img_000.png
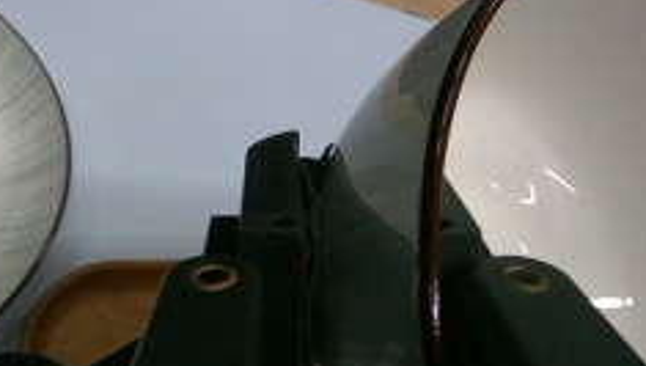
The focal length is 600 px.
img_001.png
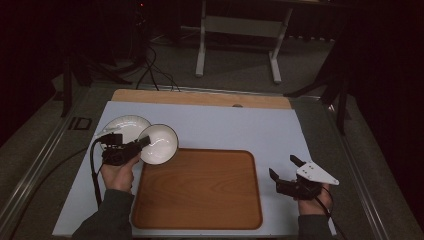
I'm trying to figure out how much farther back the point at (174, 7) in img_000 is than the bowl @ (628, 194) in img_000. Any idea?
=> around 14.8 cm
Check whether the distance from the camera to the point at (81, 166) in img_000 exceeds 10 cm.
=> yes
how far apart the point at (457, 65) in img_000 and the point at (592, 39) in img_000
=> around 8.8 cm
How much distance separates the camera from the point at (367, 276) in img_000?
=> around 8.4 cm
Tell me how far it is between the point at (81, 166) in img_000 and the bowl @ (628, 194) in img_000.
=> around 19.6 cm
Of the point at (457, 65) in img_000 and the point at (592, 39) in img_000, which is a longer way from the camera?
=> the point at (592, 39) in img_000
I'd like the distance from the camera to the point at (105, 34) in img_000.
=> around 28.6 cm
